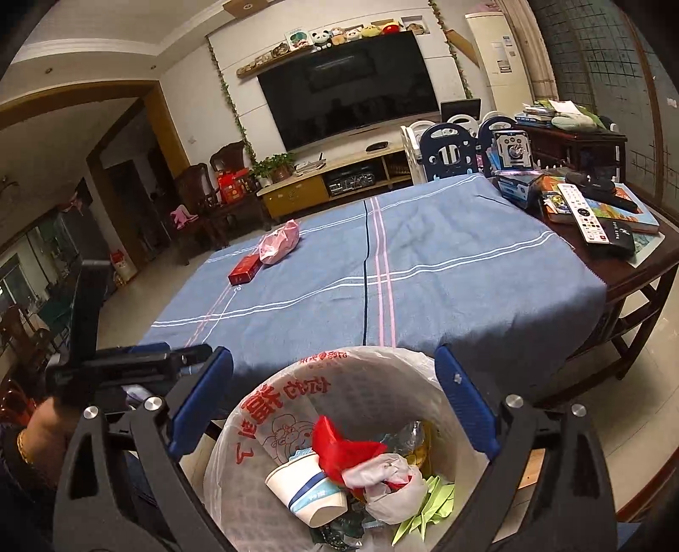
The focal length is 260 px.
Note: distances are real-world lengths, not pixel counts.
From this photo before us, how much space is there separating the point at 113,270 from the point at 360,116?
4.500 meters

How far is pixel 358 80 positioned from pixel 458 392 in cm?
283.9

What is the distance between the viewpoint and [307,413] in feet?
0.976

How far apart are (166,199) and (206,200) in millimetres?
2405

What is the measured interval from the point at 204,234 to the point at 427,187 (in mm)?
2982

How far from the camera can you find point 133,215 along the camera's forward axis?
3.603 meters

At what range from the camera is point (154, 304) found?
7.133 feet

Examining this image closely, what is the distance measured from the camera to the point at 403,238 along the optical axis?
0.462m

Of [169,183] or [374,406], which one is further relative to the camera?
[169,183]

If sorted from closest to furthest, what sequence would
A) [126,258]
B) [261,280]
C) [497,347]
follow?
[497,347] → [261,280] → [126,258]

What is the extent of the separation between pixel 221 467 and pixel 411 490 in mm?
196

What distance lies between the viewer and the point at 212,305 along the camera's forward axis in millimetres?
517

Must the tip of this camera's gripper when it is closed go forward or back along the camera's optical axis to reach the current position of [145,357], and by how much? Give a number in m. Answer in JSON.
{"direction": "forward", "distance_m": 0.021}

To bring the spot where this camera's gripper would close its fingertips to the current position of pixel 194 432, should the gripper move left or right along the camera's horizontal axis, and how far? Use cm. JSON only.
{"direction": "left", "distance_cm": 5.1}

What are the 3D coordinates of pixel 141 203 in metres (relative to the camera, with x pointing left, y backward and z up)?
(3.739, -3.826, 1.378)

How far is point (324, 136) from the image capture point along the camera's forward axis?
2.464 meters

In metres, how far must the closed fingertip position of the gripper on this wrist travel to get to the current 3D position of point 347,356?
0.161

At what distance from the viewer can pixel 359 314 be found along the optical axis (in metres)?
0.346

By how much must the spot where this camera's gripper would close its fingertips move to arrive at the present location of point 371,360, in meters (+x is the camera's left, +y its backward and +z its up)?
(-0.037, -0.140, -0.054)

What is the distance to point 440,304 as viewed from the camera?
0.308 m

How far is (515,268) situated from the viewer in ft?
1.002

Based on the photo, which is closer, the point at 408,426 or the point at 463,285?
the point at 408,426

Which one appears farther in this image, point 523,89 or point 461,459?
point 523,89

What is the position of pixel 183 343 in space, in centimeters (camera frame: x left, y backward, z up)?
(29.3, -42.5, -13.0)

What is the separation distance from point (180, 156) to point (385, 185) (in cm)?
252.4

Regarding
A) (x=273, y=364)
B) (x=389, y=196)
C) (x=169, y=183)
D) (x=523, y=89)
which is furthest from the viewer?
(x=169, y=183)

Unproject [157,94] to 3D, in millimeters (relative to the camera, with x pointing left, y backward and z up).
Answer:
(2289, -2115, 2309)
